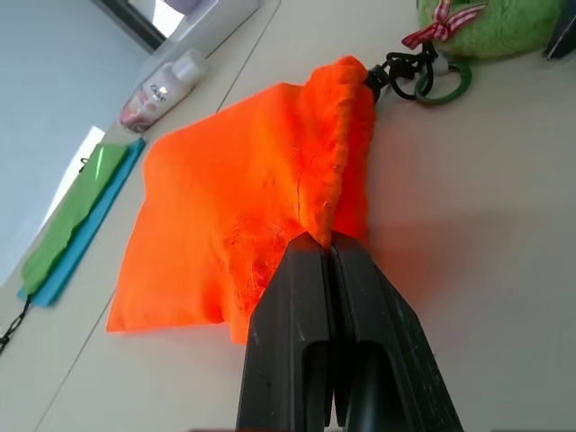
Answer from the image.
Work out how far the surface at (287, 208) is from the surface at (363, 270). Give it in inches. 2.3 in
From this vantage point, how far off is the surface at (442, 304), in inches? 3.9 in
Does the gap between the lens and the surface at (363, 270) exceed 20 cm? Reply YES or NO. NO
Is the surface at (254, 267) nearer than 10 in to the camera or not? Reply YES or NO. YES
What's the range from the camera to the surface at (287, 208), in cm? 12.9 cm
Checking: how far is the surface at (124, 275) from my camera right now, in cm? 23.0 cm
